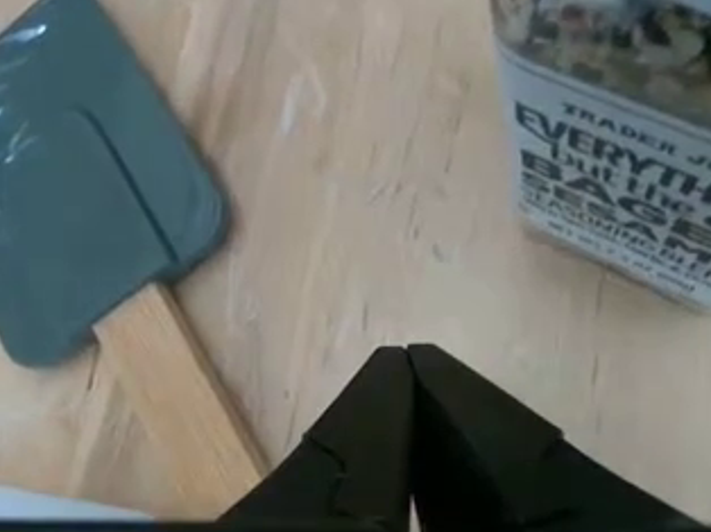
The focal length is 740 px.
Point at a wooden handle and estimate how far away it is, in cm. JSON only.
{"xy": [168, 381], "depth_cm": 15.9}
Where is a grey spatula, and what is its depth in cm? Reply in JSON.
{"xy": [78, 195], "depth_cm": 17.4}
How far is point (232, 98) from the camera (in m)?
0.177
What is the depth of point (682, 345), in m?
0.137
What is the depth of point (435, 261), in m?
0.154
